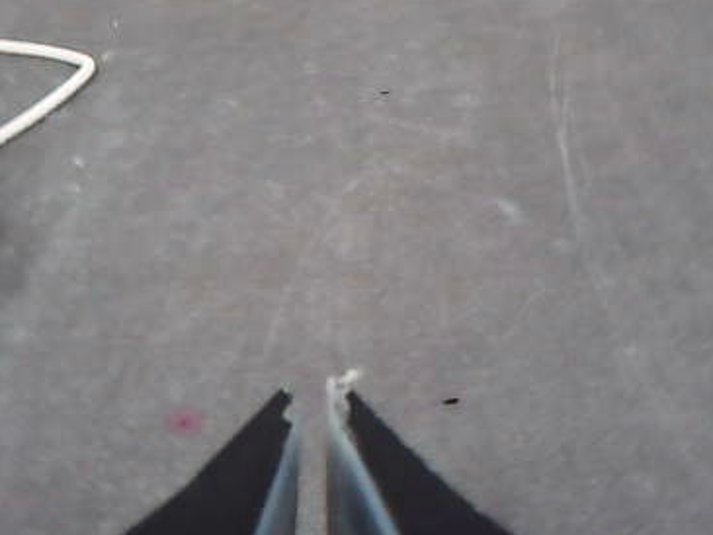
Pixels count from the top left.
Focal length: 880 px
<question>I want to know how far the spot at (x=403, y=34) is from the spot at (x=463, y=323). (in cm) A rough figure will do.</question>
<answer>About 29 centimetres apart.</answer>
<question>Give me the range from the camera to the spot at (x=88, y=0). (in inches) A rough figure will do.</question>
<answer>Estimated at 25 inches.</answer>
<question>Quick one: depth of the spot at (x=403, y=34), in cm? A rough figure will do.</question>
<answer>Its depth is about 56 centimetres.</answer>
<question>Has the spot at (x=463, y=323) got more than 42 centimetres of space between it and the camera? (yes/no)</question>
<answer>No</answer>
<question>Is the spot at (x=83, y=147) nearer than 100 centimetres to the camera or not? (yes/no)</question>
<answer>Yes</answer>
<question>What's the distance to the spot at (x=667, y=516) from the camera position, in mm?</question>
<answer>It's 253 millimetres away.</answer>
